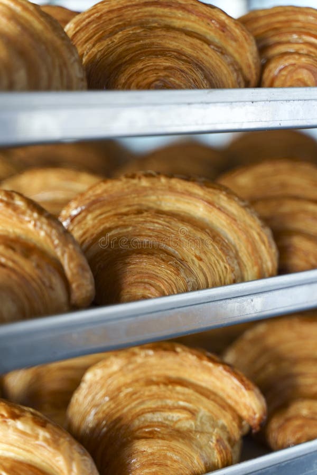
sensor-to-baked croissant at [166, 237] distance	21.4 inches
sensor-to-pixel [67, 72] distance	18.5 inches
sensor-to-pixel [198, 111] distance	18.4 inches
